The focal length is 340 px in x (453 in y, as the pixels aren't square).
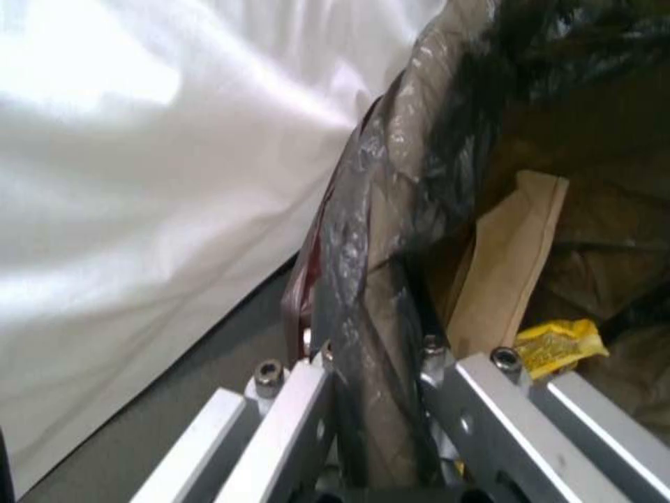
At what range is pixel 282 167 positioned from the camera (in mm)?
258

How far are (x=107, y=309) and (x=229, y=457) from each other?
19.5 centimetres

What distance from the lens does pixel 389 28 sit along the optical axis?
0.894ft

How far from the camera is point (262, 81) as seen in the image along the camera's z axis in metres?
0.226

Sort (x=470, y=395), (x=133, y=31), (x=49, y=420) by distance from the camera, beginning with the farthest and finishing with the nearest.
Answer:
(x=49, y=420) > (x=133, y=31) > (x=470, y=395)

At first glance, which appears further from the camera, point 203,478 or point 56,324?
point 56,324

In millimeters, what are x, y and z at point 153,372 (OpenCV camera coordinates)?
(-156, 78, 292)

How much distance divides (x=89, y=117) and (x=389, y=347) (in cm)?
19.1

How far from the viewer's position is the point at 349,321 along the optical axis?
102 millimetres

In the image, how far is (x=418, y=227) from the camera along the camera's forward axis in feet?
0.354

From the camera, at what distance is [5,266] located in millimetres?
192

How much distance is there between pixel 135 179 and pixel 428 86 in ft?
0.611

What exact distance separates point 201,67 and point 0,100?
3.76 inches

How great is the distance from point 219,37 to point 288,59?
4.7 centimetres

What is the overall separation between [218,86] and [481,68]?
0.159 meters

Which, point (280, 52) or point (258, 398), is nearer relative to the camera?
point (258, 398)

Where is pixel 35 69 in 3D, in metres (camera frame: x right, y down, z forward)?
(-0.146, -0.067, 0.163)

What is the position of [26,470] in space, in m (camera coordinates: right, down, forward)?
(-0.229, 0.121, 0.248)

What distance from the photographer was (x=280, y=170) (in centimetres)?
25.8

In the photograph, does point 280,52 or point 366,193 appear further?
point 280,52

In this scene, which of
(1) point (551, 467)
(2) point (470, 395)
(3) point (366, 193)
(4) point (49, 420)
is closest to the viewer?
(1) point (551, 467)

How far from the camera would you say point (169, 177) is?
221 mm

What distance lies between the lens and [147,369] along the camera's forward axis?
28.4 cm
